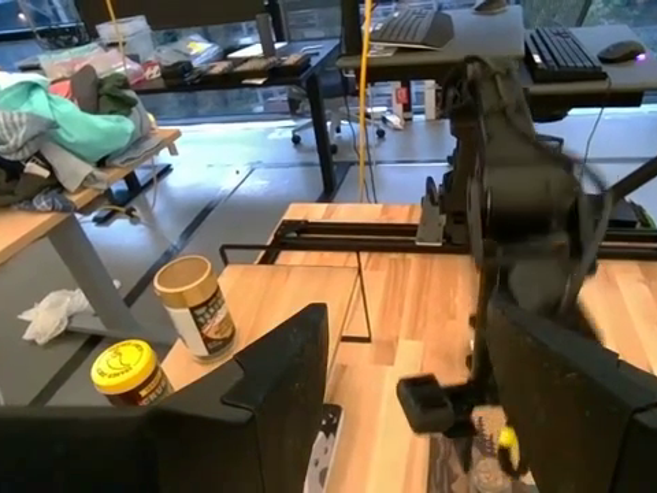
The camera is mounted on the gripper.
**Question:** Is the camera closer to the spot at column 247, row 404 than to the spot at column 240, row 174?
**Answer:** Yes

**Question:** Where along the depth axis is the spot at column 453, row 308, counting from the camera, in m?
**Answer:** 0.718

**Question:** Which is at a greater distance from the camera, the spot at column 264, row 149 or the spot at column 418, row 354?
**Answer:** spot at column 264, row 149

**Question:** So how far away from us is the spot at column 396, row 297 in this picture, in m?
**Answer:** 0.759

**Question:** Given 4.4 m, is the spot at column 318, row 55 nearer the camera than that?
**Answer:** Yes

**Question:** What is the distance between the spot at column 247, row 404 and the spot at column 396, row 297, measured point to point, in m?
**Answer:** 0.713

